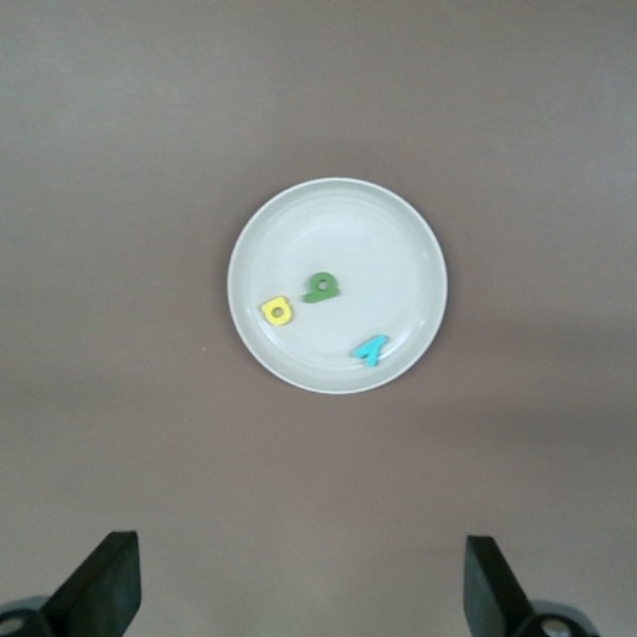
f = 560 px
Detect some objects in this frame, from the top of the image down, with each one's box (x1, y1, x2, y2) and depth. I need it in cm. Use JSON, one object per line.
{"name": "white plate", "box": [228, 178, 448, 395], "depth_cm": 51.4}
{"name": "yellow letter", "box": [260, 296, 293, 326], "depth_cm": 52.8}

